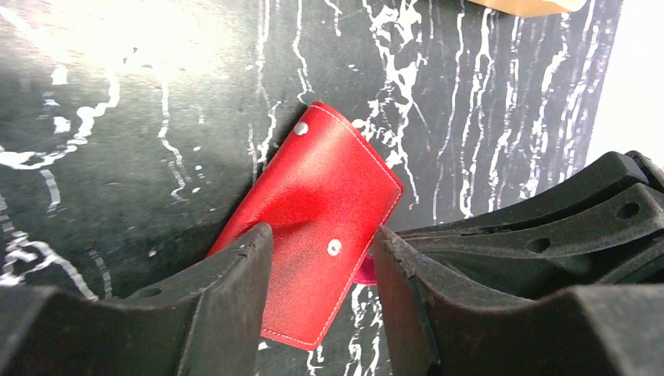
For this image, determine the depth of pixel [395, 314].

Approximately 110 mm

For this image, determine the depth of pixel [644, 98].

Approximately 502 mm

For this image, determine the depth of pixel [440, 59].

Approximately 226 mm

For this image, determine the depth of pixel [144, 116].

Approximately 119 mm

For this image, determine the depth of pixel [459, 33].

Approximately 234 mm

